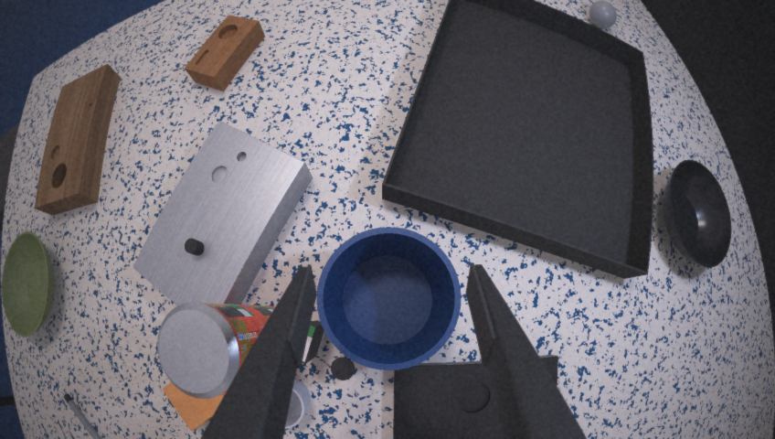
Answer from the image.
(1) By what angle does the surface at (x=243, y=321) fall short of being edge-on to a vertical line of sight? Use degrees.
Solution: 0 deg.
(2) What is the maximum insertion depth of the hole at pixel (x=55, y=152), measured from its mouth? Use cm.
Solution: 0.6 cm.
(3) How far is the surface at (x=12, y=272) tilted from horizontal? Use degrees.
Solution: 55 deg.
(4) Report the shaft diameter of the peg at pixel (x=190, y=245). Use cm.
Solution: 1.3 cm.
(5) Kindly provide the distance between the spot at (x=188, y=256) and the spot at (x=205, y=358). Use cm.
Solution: 13.8 cm.
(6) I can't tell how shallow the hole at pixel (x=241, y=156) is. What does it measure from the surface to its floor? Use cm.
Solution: 0.6 cm.
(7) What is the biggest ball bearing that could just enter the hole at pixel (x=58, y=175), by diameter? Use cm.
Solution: 3.3 cm.
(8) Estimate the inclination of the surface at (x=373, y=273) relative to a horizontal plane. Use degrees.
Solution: 0 deg.
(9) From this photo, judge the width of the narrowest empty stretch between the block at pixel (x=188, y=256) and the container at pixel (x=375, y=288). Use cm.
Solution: 6.7 cm.
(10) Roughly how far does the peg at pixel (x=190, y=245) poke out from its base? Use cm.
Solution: 1.3 cm.
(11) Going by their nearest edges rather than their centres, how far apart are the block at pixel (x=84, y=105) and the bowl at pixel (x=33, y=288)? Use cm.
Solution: 2.9 cm.
